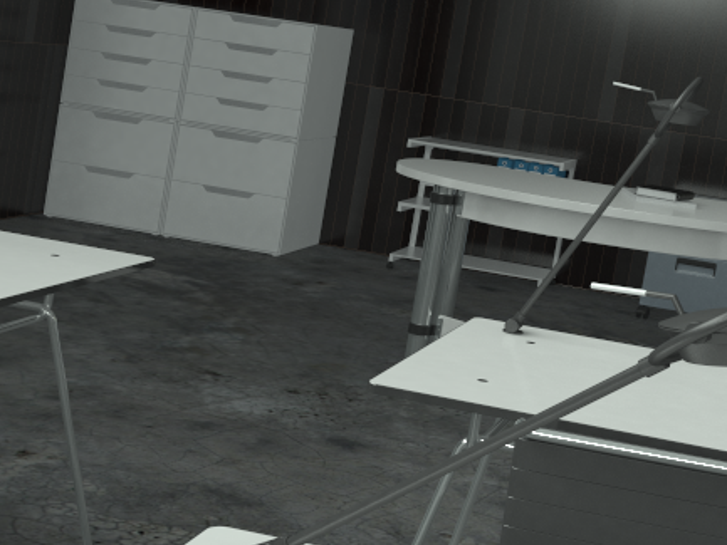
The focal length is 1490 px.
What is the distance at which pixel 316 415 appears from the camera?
4.67 metres

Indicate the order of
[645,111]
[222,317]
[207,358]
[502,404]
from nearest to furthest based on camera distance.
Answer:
1. [502,404]
2. [207,358]
3. [222,317]
4. [645,111]

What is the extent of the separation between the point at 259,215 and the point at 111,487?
3.82 m

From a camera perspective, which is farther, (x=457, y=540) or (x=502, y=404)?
(x=457, y=540)

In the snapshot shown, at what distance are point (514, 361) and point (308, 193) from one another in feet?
16.9

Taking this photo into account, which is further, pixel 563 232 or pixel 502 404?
pixel 563 232

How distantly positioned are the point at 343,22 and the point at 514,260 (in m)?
1.56

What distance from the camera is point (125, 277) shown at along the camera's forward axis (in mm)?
6490

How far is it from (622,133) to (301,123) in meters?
1.63

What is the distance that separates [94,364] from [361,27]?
3.42m

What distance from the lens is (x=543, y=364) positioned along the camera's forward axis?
8.67 feet

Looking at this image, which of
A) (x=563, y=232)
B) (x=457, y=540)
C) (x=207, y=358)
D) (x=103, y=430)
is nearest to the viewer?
(x=457, y=540)

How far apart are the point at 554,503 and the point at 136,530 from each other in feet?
5.33

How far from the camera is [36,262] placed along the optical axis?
9.90 feet

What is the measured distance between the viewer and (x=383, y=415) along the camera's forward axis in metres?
4.76

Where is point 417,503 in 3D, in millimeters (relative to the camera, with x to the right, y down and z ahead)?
(143, 597, 3925)

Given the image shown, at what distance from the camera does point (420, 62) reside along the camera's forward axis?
7.80 m

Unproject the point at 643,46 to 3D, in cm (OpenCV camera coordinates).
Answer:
(142, -115, 743)

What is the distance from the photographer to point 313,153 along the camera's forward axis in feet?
25.2

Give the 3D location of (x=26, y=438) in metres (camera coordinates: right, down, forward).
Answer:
(-0.88, 0.43, 4.10)

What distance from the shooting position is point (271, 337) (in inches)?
223

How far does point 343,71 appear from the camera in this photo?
309 inches
